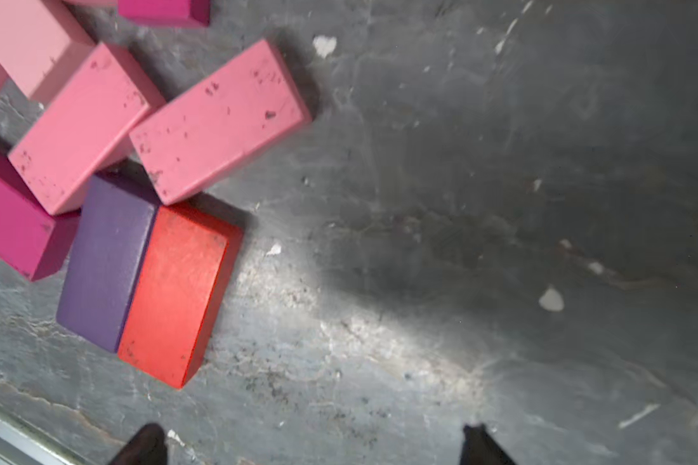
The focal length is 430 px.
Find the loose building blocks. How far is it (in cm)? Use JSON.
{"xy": [91, 124], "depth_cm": 15.6}
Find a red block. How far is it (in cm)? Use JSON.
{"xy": [177, 293], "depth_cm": 15.7}
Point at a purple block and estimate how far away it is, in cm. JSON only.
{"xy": [111, 259], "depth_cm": 16.1}
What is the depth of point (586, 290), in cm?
14.2
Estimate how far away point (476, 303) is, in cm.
14.9
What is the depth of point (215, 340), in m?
0.172
